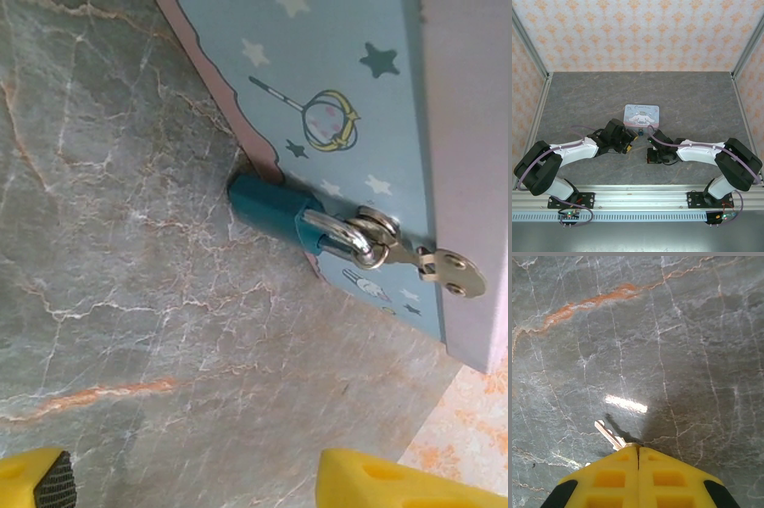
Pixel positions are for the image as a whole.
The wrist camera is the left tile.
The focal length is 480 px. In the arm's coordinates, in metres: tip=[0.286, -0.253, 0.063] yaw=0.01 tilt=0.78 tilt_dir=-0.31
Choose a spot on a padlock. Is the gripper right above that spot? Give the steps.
Padlock: at (272, 207)
Spot straight below the gripper: (55, 340)
Offset right in the image ≈ 0.060 m
Offset up in the image ≈ 0.022 m
Image right, in the arm's axes = (cos(yaw), sin(yaw)) = (cos(0.01), sin(0.01)) = (1.000, 0.010)
Image up, in the arm's axes = (-sin(yaw), cos(yaw)) = (-0.010, 1.000)
Move = offset right × image right + offset up × image up = 0.060 × (1.000, 0.010) + 0.022 × (-0.010, 1.000) = (0.060, 0.023) m
Target = tip + move = (0.286, -0.253) + (0.060, 0.023) = (0.346, -0.230) m
Length of the move = √(0.060² + 0.023²) = 0.064 m
Lined up (within 0.02 m)? 0.064 ≥ 0.02, so no
